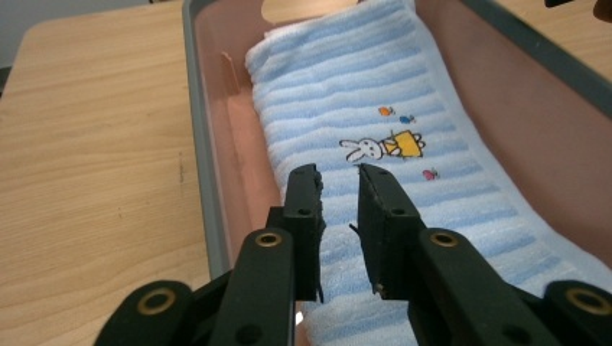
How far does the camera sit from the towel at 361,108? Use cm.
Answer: 23.6
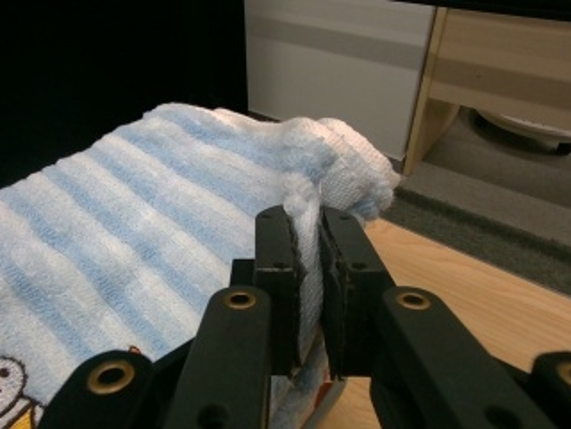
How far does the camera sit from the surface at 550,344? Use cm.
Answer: 33.1
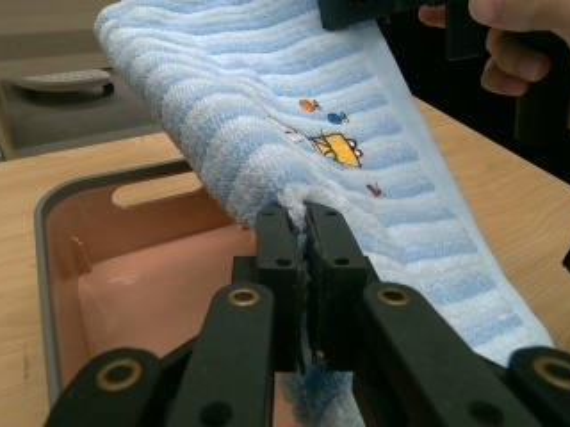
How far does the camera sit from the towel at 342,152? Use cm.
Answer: 19.2
